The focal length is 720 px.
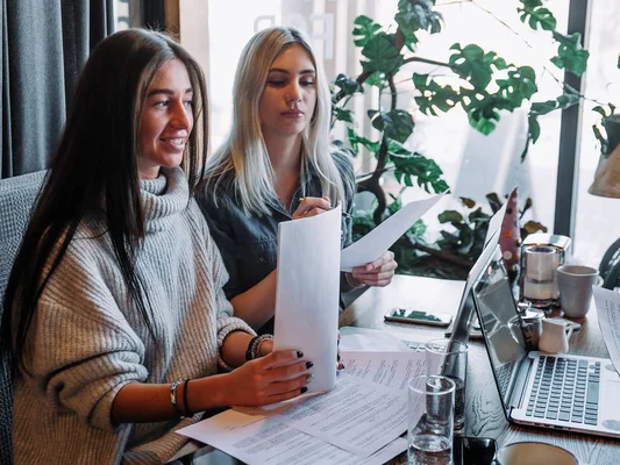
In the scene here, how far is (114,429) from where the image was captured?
1122 mm

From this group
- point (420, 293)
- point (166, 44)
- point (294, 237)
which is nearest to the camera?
point (294, 237)

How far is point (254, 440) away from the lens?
39.9 inches

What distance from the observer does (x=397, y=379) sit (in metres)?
1.21

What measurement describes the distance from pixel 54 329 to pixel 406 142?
2.24 meters

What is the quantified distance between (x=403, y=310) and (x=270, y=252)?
40 centimetres

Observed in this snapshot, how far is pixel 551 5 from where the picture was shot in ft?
9.14

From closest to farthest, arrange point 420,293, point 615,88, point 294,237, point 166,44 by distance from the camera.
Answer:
1. point 294,237
2. point 166,44
3. point 420,293
4. point 615,88

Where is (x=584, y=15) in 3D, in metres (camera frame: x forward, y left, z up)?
(2.74, -1.03, 0.82)

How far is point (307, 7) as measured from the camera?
310 centimetres

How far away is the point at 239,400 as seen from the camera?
1109 mm

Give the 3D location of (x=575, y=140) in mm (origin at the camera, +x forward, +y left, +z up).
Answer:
(2832, -1030, 359)

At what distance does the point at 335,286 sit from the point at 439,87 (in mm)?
1954

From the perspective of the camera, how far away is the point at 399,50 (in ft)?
9.69

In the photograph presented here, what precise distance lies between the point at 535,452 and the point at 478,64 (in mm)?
2108

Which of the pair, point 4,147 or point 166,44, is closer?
point 166,44

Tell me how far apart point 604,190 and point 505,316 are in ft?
1.11

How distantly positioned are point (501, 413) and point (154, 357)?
0.58 meters

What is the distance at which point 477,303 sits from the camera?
113 cm

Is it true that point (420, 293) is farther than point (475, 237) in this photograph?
No

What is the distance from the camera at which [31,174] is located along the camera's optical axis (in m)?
1.51

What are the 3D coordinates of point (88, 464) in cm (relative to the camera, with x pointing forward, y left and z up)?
(114, 35, -37)

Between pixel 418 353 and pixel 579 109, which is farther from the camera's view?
pixel 579 109
